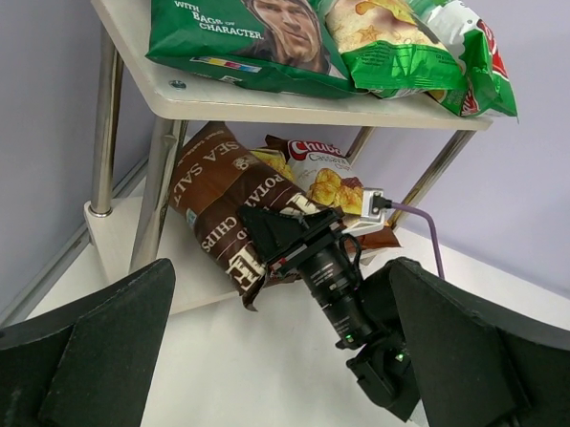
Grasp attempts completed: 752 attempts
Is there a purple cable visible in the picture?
Yes, a purple cable is visible.
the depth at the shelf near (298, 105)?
It's about 0.322 m away.
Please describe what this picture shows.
The picture shows a white two-tier shelf with metal legs holding several snack bags, with a black gripper-like device with a purple cable in front of the lower tier and dark gripper fingers at the edges of the view.
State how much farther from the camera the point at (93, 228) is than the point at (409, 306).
That's about 0.364 m.
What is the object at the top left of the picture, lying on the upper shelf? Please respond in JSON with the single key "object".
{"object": "green bag with a man's face printed on it"}
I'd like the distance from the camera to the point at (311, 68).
The point at (311, 68) sits about 0.305 m away.
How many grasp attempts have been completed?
A total of 752 attempts have been completed.
